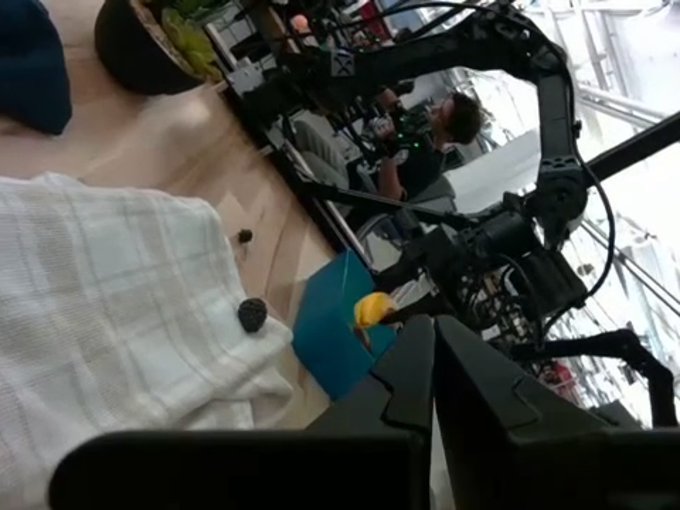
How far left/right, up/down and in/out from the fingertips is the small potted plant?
Left 9.0 inches / up 3.7 inches / forward 13.7 inches
